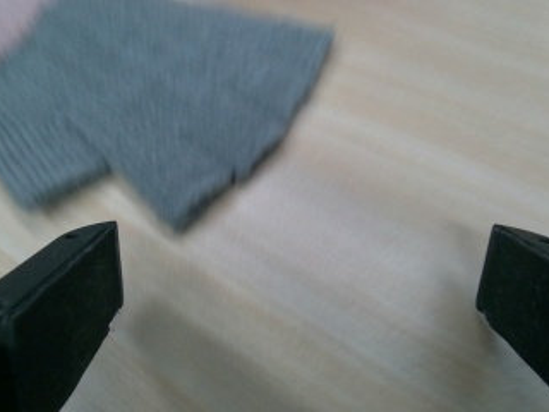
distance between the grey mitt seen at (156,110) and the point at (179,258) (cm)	6.4
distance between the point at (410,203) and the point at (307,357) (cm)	5.9
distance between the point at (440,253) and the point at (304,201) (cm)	4.4
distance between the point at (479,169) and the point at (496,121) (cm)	2.5
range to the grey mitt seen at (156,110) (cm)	14.5
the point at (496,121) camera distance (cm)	13.9
